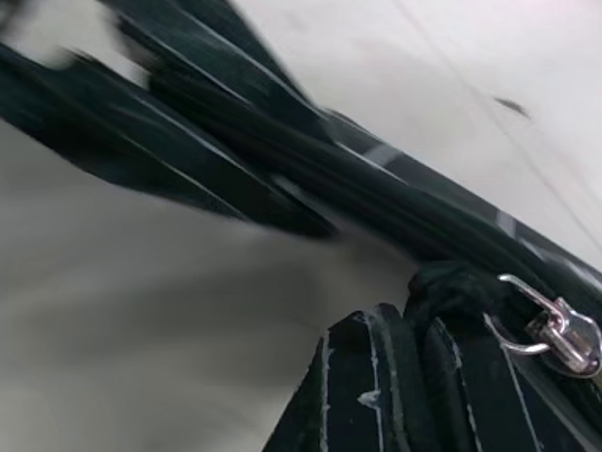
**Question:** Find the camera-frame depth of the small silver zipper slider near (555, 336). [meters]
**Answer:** The depth is 0.093 meters.

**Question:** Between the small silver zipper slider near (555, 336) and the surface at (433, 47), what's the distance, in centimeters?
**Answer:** Estimated: 21.2 centimeters.

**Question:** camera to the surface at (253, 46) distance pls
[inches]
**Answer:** Maybe 4.4 inches.

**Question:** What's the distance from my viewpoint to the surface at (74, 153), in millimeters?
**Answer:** Approximately 106 millimeters.

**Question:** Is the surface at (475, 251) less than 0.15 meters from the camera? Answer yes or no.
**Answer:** yes

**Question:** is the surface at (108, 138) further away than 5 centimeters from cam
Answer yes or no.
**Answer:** yes

